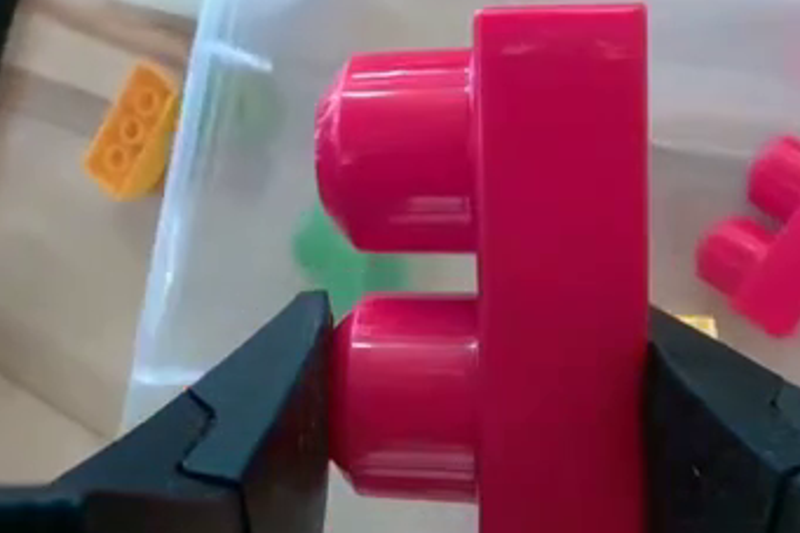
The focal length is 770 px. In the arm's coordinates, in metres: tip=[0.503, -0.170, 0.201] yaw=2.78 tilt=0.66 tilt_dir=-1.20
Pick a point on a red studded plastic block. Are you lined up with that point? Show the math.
Red studded plastic block: at (505, 292)
Going straight down, the gripper lands at: (479, 337)
Gap right in the picture: about 0.012 m
Gap up in the picture: about 0.006 m
Picture right, in the arm's axes = (cos(yaw), sin(yaw)) = (cos(2.78), sin(2.78)) = (-0.935, 0.354)
Picture up, in the arm's axes = (-sin(yaw), cos(yaw)) = (-0.354, -0.935)
Move = gap right * picture right + gap up * picture up = 0.012 * (-0.935, 0.354) + 0.006 * (-0.354, -0.935) = (-0.013, -0.001) m
Goal = tip + move = (0.503, -0.170) + (-0.013, -0.001) = (0.490, -0.171) m
Length of the move = sqrt((-0.013)^2 + (-0.001)^2) = 0.013 m
Lined up (within 0.02 m)? 0.013 < 0.02, so yes
